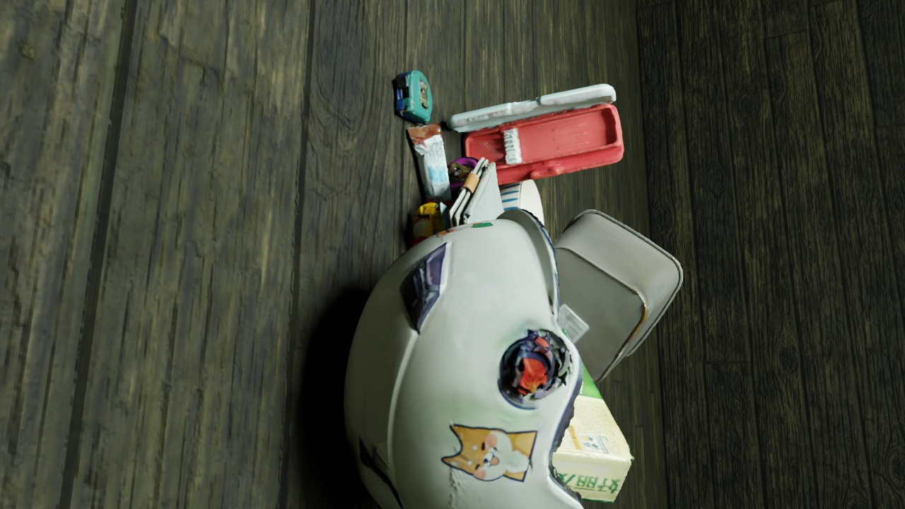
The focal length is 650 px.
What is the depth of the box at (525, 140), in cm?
79.3
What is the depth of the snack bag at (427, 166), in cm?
72.0
